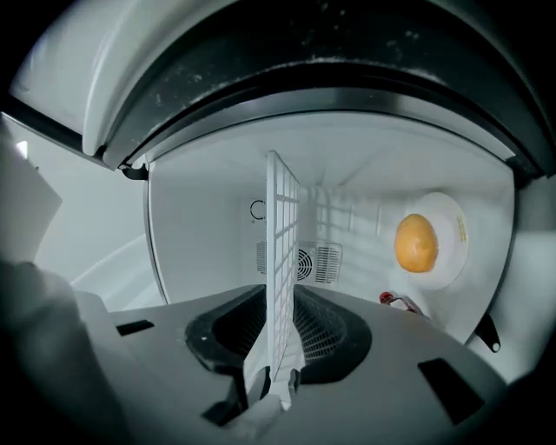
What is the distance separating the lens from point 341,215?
0.932 feet

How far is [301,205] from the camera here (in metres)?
0.30

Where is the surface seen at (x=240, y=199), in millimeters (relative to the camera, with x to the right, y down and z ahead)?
(-97, -54, 322)

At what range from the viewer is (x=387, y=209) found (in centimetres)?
25.1

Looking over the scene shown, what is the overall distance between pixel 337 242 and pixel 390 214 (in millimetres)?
143

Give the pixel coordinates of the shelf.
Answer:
(283,261)

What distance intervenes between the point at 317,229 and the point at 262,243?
0.467 feet

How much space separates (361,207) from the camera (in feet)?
0.88

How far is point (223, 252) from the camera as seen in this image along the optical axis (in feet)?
0.91

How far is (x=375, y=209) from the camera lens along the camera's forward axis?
260 mm

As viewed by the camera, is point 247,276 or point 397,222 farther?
point 247,276

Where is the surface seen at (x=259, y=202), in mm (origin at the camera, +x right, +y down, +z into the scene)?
(-48, -45, 325)

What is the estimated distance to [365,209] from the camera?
10.54 inches

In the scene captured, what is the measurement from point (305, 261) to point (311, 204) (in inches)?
5.41

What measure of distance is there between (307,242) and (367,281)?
0.18 m

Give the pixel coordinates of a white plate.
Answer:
(450, 242)

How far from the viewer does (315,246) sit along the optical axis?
11.98 inches

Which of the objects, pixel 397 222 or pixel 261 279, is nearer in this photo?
pixel 397 222
